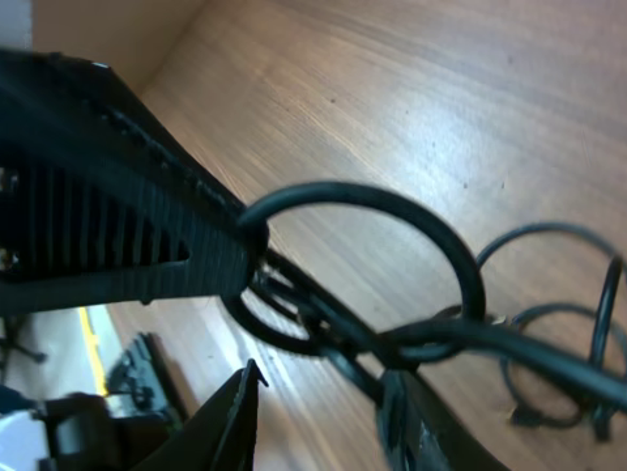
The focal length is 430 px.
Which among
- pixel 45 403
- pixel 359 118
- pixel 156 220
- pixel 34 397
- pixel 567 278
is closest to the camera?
pixel 156 220

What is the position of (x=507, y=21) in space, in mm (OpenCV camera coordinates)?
(195, -215, 416)

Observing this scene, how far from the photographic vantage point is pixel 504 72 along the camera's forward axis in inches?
15.88

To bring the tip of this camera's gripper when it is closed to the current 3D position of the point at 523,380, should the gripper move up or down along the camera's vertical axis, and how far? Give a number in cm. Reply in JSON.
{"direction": "down", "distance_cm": 7.9}

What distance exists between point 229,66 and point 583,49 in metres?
0.477

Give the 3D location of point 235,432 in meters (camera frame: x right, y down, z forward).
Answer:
(-0.014, 0.035, 0.076)

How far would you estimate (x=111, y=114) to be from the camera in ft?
0.360

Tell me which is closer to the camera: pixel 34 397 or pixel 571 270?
pixel 571 270

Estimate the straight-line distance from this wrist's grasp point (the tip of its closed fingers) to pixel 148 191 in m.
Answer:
0.060

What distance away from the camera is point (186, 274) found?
10.5 centimetres

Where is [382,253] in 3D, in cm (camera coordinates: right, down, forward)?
(6.9, 1.8, 42.4)

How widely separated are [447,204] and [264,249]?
0.326m

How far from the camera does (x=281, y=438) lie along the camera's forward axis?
43.1 cm

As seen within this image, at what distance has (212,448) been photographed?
0.063 meters

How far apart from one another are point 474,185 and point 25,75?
363mm

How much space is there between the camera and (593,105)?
351mm

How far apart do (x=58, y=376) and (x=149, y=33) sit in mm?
1992

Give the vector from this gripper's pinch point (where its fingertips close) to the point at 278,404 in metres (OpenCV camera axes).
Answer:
(-0.039, 0.142, 0.349)

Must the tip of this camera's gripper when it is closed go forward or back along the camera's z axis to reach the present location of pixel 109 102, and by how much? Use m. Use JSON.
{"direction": "forward", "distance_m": 0.017}

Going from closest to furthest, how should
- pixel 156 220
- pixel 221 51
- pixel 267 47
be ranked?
pixel 156 220
pixel 267 47
pixel 221 51

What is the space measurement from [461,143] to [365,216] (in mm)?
120

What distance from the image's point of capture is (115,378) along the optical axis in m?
0.557

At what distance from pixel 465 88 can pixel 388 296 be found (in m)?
0.223

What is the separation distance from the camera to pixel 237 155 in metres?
0.586

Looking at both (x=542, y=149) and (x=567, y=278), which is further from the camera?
(x=542, y=149)

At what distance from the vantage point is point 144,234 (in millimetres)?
103
